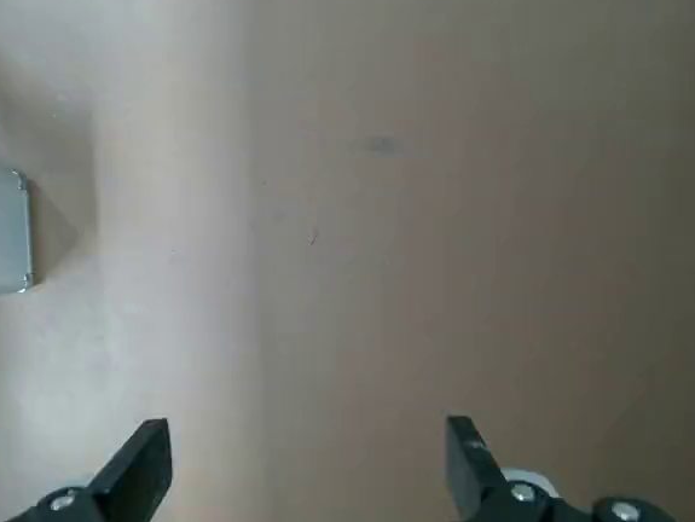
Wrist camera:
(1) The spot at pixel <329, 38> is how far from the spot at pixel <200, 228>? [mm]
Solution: Close to 305 mm.
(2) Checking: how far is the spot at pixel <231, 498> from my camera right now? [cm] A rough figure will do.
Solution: It's 66 cm away.
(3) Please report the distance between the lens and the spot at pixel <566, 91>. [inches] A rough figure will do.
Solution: Close to 24 in.
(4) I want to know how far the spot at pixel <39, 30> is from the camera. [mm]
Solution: 612 mm or so.
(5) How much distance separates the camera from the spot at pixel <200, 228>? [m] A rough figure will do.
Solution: I'd estimate 0.63 m.
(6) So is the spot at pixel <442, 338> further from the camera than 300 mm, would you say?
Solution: yes
